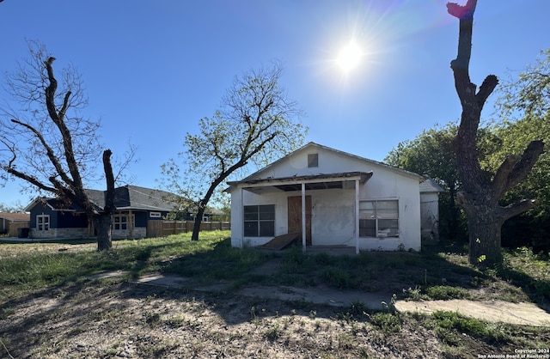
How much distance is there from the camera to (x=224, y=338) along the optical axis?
13.9 feet

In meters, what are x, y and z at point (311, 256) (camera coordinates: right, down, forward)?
(1.15, 2.41, 9.78)

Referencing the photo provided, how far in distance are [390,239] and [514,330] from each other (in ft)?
25.9

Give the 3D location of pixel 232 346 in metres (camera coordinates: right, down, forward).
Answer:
(-0.55, 2.16, 4.02)

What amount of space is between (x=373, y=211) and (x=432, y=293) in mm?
6479

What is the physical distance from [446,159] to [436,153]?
985 mm

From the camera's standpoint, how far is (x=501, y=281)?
7.22 metres

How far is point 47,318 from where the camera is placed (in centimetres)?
533

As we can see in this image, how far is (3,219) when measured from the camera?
35.9 meters

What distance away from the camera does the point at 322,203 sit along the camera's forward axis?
13227 millimetres

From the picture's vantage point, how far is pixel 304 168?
13.7 metres

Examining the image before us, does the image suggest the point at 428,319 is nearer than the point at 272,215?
Yes

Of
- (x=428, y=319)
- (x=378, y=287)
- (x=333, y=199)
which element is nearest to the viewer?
(x=428, y=319)

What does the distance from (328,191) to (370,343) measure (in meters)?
9.44

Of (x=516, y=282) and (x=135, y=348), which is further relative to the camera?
(x=516, y=282)

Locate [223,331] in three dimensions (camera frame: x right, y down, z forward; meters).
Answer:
(-0.73, 2.18, 4.45)

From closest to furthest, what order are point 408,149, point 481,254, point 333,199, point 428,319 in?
point 428,319 < point 481,254 < point 333,199 < point 408,149

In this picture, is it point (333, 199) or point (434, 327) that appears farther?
point (333, 199)

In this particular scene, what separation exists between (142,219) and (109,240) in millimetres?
13339

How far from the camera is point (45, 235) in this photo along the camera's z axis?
87.9 feet

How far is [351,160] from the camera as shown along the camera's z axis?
13008mm

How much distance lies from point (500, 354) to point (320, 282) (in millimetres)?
3763

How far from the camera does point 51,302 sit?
6.16 m
